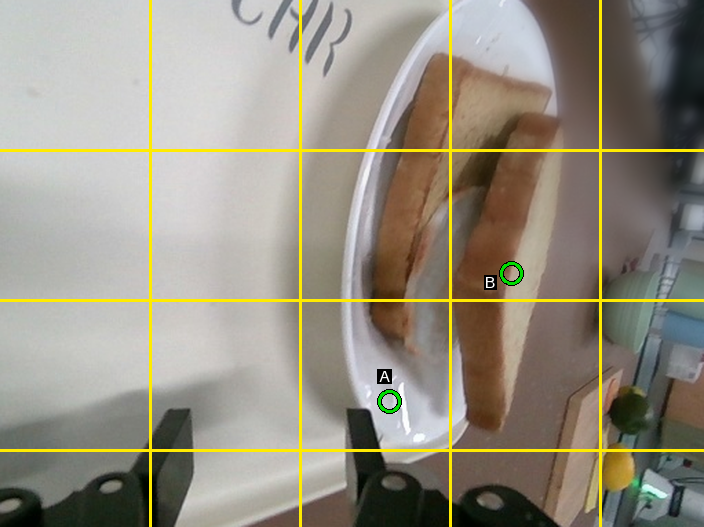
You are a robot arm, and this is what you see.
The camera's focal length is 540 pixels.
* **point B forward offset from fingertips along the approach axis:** 70 millimetres
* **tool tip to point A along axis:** 95 millimetres
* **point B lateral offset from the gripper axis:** 101 millimetres to the right
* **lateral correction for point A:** right
